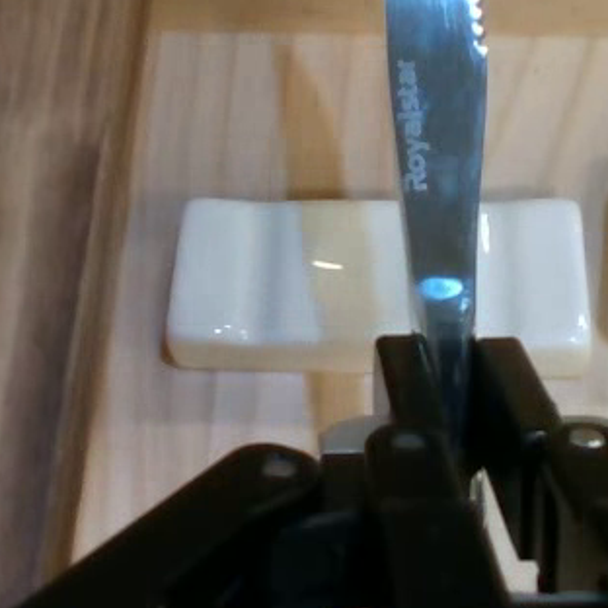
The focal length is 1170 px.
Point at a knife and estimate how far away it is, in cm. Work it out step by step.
Pixel: (437, 53)
Edges: (391, 87), (484, 81)
Size in pixels = sqrt((484 - 391)^2 + (87 - 81)^2) = 93 px
Physical size ≈ 1.4 cm
Distance from the camera = focal length * physical size / size in pixels = 1170 * 1.4 / 93 = 17.6 cm
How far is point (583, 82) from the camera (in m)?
0.331
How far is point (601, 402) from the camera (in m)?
0.295
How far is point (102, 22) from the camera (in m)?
0.228
